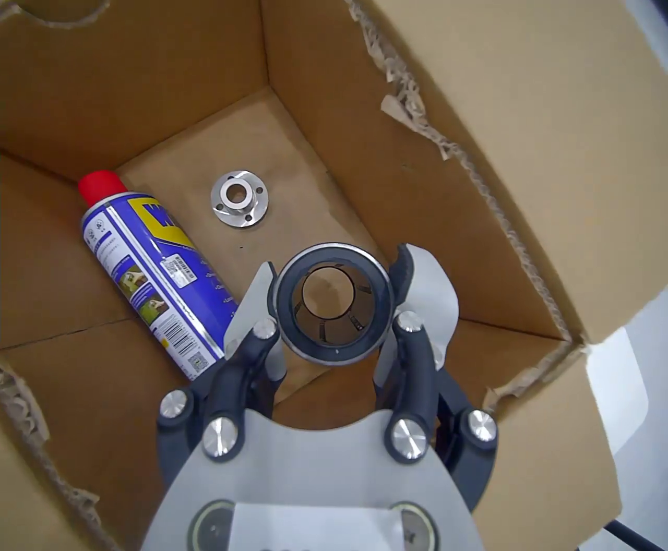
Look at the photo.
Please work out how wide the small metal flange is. ~6 centimetres.
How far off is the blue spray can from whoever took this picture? ~18 centimetres.
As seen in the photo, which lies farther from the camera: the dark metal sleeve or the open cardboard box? The dark metal sleeve.
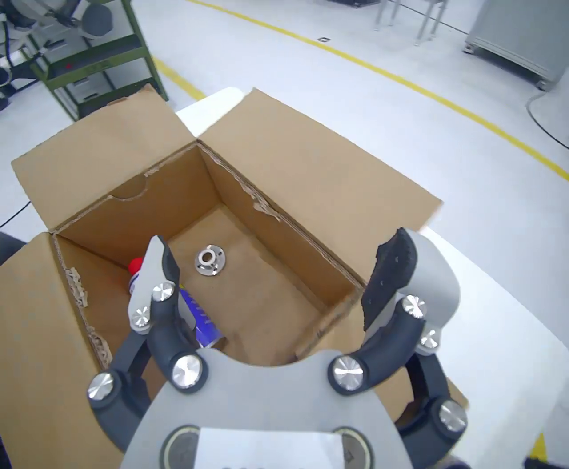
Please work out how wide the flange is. ~6 centimetres.
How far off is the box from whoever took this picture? ~25 centimetres.
